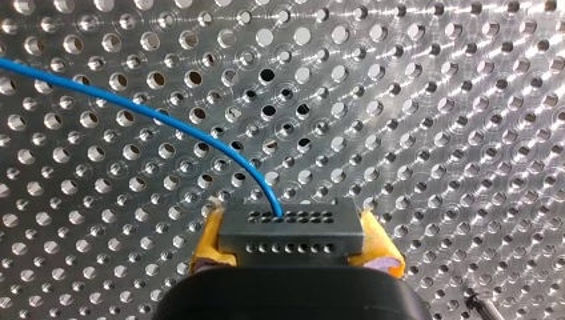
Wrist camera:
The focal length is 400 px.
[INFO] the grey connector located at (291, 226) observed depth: 5 inches
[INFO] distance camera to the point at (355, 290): 3 inches
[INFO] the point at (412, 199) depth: 10 inches
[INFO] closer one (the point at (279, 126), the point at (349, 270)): the point at (349, 270)
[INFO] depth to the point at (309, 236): 4 inches
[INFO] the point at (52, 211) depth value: 10 inches
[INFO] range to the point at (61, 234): 10 inches
